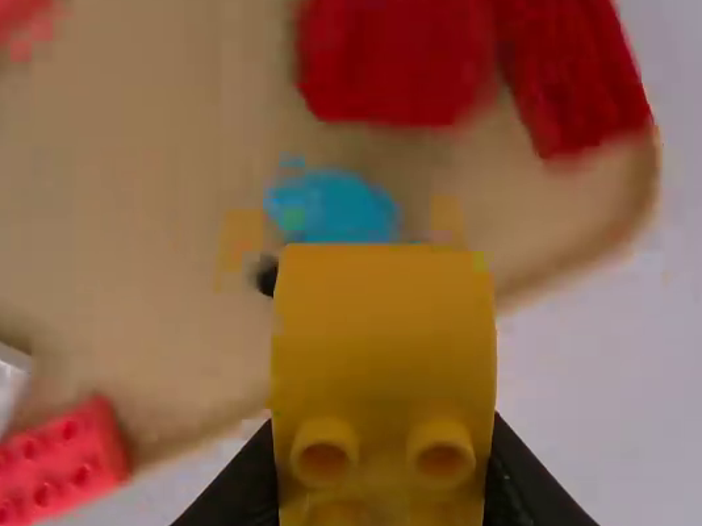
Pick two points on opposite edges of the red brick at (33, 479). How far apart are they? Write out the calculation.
Real size ≈ 3.2 cm
Opposite edges: (13, 436), (51, 517)
Size in pixels = √((51 − 13)² + (517 − 436)²) = 89 px
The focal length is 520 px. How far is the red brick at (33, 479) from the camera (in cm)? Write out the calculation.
Distance from the camera = focal length × real size ÷ size in pixels = 520 × 3.2 ÷ 89 = 18.7 cm
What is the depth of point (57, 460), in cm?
17.8
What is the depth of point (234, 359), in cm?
19.2
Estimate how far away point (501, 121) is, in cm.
17.9
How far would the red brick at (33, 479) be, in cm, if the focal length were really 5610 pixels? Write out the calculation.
Distance from the camera = focal length × real size ÷ size in pixels = 5610 × 3.2 ÷ 89 = 201.7 cm
